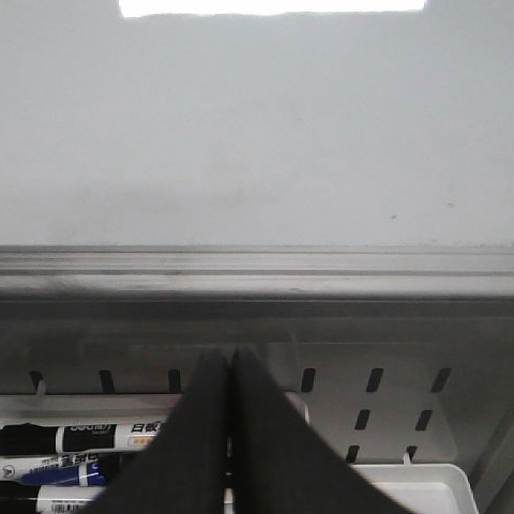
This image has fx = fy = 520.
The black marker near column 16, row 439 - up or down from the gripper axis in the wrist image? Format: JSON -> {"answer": "down"}
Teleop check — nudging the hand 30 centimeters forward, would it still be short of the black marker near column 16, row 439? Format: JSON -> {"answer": false}
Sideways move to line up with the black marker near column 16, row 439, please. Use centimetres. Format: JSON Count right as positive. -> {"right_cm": -12.2}
